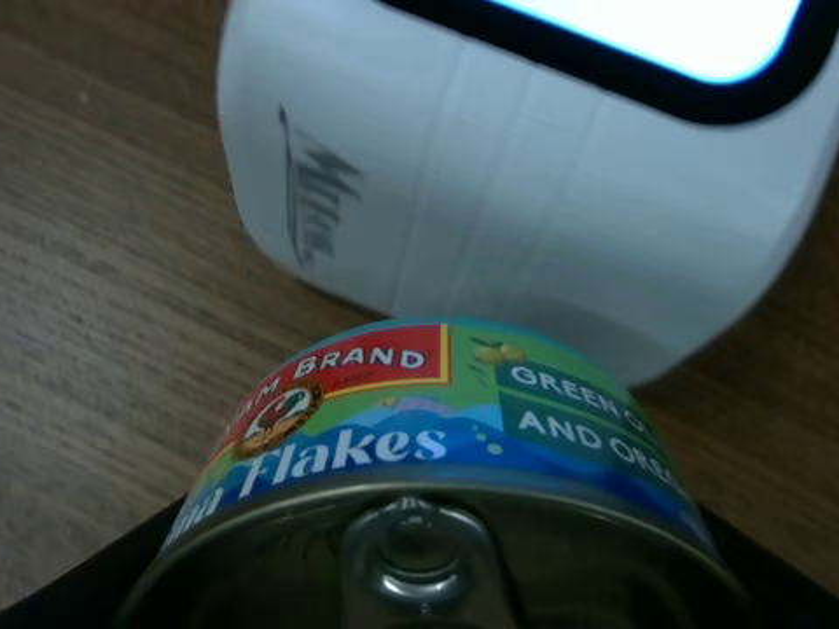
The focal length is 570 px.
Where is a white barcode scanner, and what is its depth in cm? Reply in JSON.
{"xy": [535, 159], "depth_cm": 7.8}
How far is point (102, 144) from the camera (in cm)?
13.7
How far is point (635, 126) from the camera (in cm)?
7.8
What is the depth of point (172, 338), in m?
0.125
